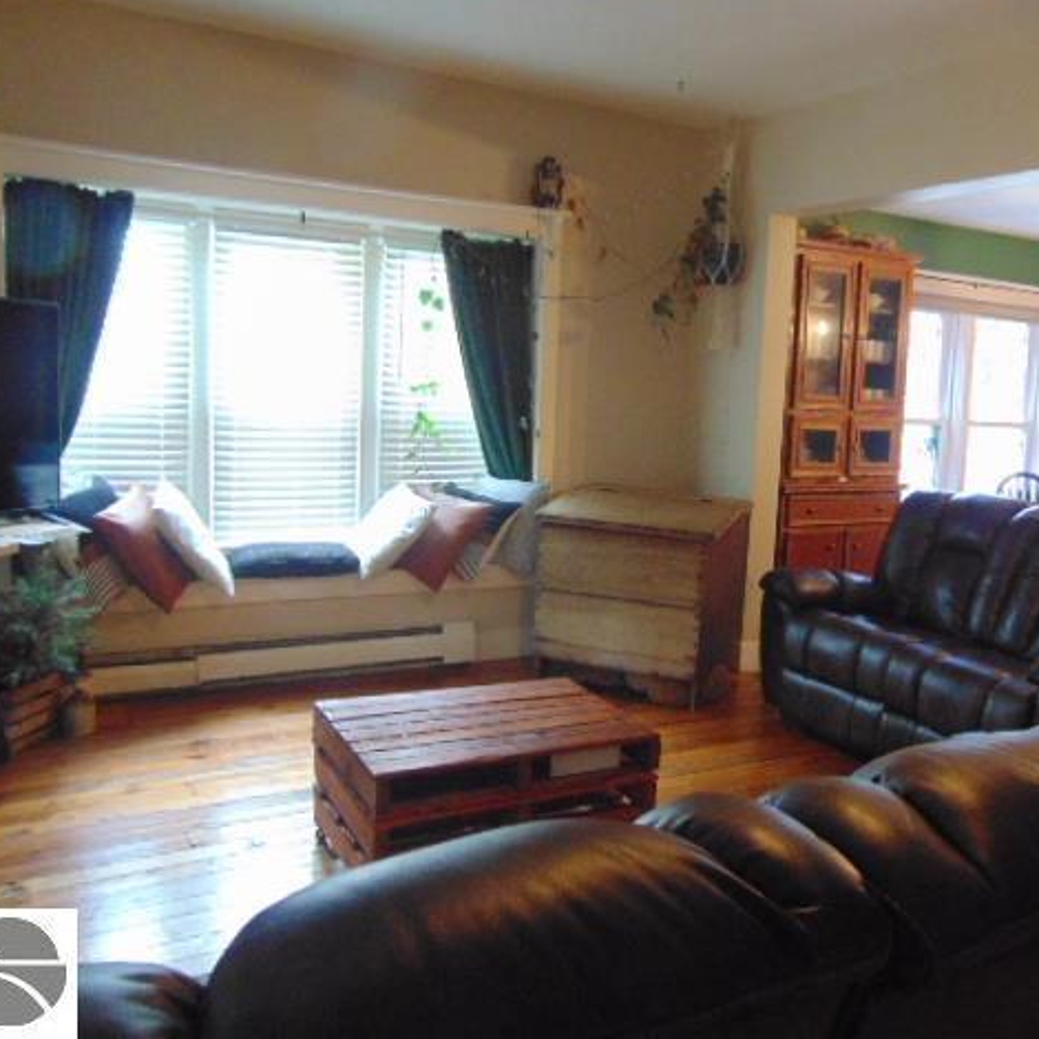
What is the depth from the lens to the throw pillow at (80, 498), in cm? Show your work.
Edges: (65, 519), (108, 479)
True size parallel to the image plane ~ 22.2 cm
Apparent size = sqrt((108 - 65)**2 + (519 - 479)**2) = 59 px
Focal length ~ 1030 px
Depth = focal length * true size / apparent size = 1030 * 22.2 / 59 = 387.6 cm
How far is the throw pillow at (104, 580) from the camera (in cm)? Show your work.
Edges: (80, 544), (116, 601)
True size parallel to the image plane ~ 25.6 cm
Apparent size = sqrt((116 - 80)**2 + (601 - 544)**2) = 67 px
Depth = focal length * true size / apparent size = 1030 * 25.6 / 67 = 393.6 cm
